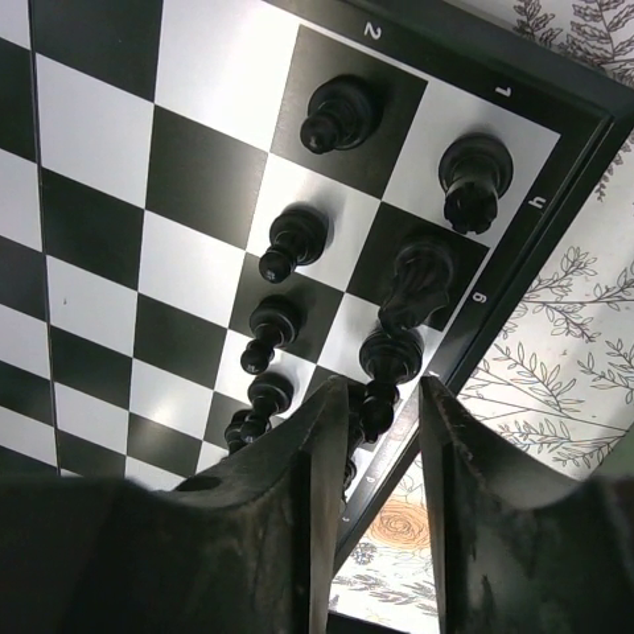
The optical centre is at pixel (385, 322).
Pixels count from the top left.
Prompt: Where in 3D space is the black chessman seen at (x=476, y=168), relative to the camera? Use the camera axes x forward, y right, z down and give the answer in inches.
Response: [4.6, 0.8, -1.4]

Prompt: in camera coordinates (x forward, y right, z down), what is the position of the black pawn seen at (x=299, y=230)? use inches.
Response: [5.4, -0.9, -1.0]

